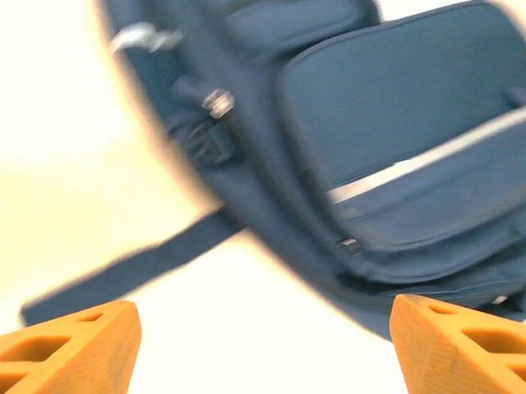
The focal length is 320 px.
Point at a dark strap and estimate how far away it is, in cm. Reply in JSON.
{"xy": [134, 271], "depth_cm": 22.4}
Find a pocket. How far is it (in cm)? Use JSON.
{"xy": [242, 22], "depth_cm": 23.0}
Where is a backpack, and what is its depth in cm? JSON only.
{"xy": [358, 139], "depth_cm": 22.5}
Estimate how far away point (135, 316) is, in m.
0.093
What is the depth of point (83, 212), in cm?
23.0
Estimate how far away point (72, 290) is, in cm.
21.2
